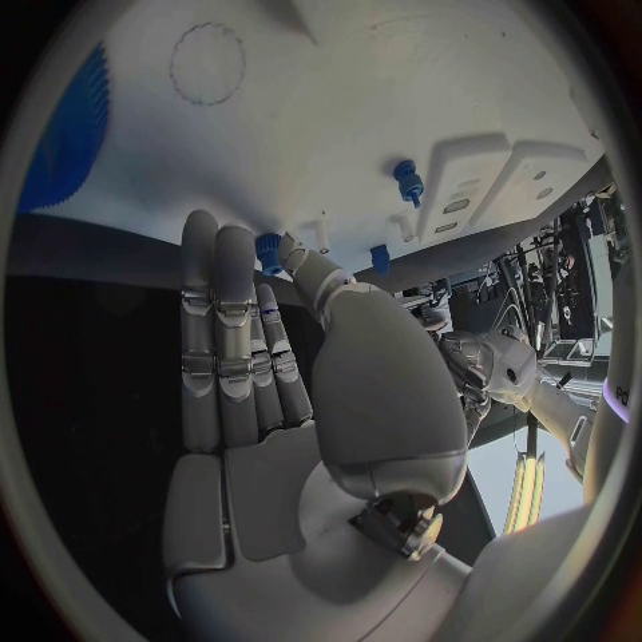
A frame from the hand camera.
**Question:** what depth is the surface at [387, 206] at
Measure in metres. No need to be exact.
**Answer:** 0.12 m

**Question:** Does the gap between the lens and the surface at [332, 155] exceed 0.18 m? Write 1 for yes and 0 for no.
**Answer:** 0

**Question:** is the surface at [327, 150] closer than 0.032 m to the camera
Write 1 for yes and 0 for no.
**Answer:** 0

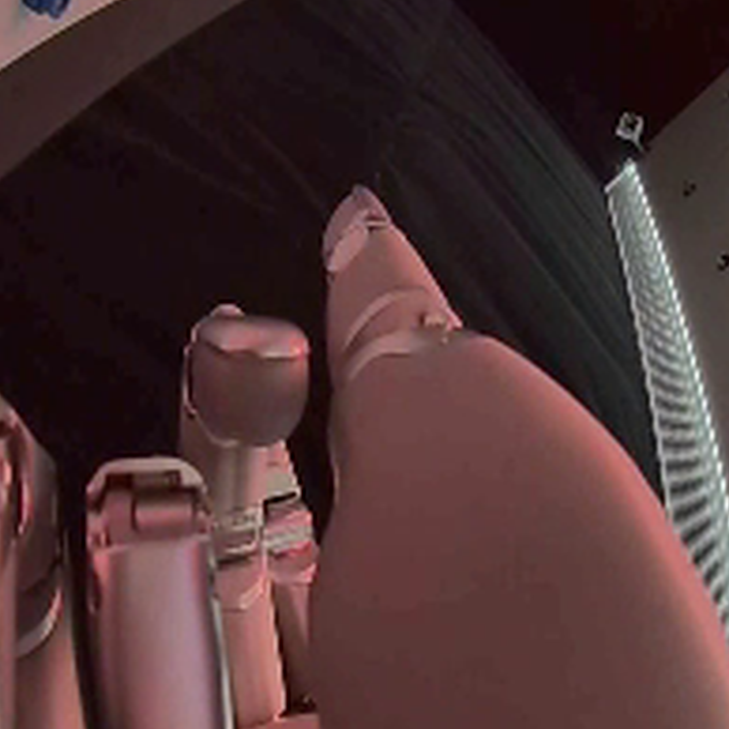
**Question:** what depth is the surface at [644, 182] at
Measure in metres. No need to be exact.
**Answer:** 2.47 m

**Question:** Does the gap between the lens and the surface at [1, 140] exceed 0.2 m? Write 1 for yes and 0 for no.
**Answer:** 1

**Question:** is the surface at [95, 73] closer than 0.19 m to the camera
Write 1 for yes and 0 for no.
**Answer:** 0

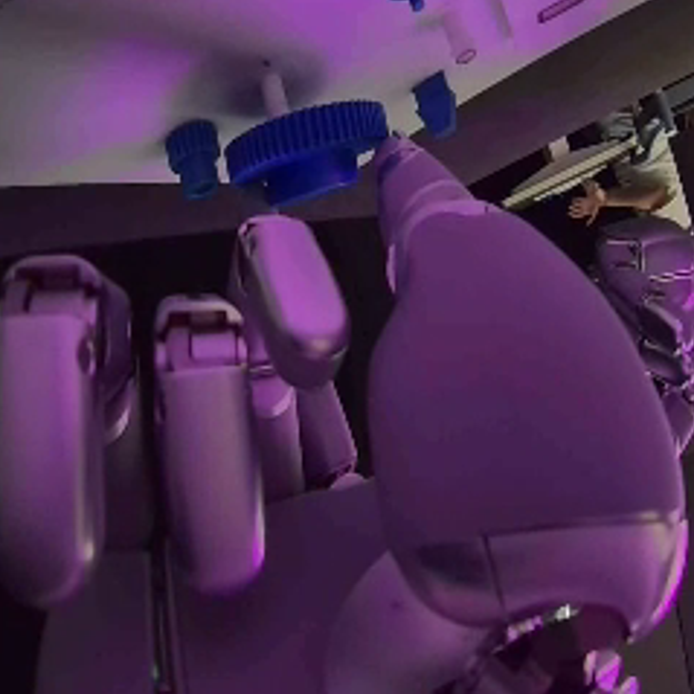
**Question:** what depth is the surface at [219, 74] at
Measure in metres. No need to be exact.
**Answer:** 0.11 m

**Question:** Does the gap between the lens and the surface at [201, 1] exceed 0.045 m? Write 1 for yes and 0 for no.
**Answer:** 1

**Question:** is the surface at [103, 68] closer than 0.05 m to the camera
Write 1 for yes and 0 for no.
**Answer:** 0

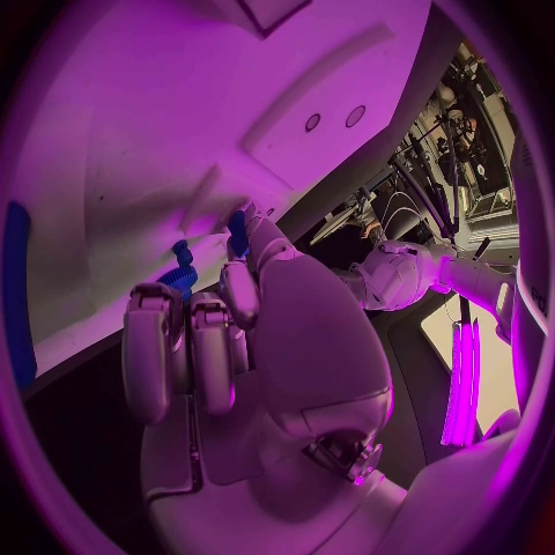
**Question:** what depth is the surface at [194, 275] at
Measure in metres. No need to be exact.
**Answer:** 0.17 m

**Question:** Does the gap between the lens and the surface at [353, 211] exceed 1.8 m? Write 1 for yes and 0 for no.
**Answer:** 0

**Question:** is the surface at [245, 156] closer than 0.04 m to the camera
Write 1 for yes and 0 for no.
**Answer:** 0

